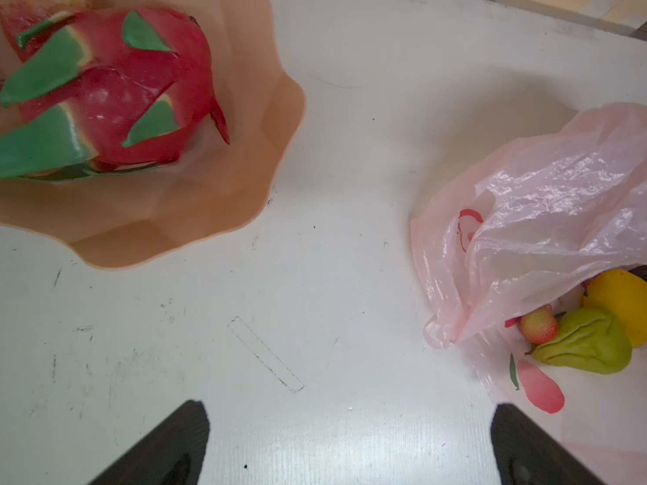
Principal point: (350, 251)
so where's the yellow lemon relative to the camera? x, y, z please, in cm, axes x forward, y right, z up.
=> (33.6, 31.3, -5.5)
